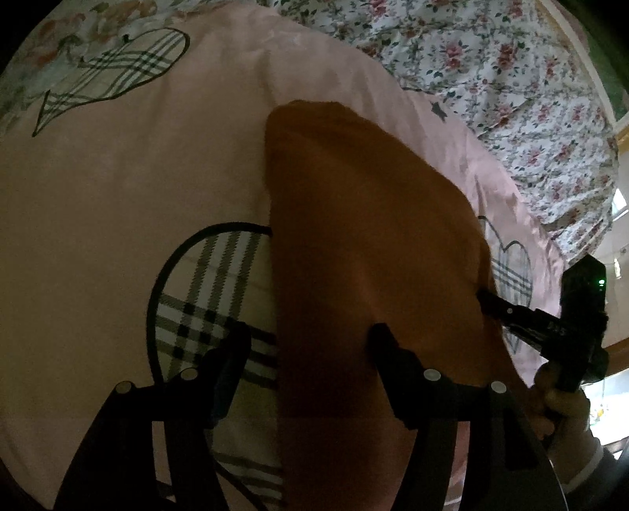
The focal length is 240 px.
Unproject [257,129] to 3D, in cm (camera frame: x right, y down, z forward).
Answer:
(-4.0, -10.4, 16.6)

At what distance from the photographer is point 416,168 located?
18.2 centimetres

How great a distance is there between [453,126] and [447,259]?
0.272 meters

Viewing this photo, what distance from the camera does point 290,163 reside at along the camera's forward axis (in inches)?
5.91

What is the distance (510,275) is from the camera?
0.287 m

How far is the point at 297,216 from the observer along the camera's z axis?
0.456 feet

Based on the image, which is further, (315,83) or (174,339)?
(315,83)

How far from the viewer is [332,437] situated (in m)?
0.098

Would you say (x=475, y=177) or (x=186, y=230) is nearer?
(x=186, y=230)

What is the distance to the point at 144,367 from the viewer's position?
9.6cm

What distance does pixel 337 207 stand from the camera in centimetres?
14.0

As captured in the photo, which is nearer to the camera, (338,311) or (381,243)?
(338,311)

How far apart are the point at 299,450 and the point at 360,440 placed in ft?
0.107

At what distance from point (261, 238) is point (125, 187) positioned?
9.9 centimetres

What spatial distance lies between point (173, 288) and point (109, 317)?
0.043m

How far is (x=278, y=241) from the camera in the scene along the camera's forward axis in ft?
0.459

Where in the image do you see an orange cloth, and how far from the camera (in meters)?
(366,244), 0.141 meters

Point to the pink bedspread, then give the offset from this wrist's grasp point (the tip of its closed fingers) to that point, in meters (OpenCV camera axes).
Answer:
[118,189], offset (-0.122, -0.082, -0.016)

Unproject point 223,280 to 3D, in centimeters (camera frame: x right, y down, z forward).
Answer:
(-4.8, 0.9, 13.0)

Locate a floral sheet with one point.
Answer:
(511,71)
